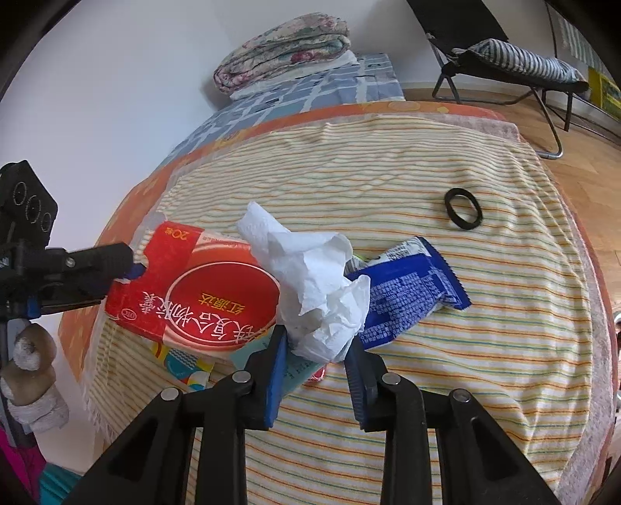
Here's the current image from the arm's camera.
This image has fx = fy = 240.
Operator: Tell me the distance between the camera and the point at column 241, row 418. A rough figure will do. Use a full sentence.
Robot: The distance from the camera to the point at column 241, row 418 is 6 centimetres.
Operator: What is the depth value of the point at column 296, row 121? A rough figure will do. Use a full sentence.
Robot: The camera is separated from the point at column 296, row 121 by 41 centimetres.
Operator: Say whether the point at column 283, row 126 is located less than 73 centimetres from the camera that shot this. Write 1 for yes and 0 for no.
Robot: 1
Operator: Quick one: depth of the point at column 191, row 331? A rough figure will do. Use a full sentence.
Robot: In camera coordinates, the point at column 191, row 331 has a depth of 12 centimetres.
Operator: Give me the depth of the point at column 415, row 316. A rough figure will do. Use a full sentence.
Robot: Along the camera's viewing axis, the point at column 415, row 316 is 13 centimetres out.
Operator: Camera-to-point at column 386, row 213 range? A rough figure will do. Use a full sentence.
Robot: The distance from the camera to the point at column 386, row 213 is 20 centimetres.
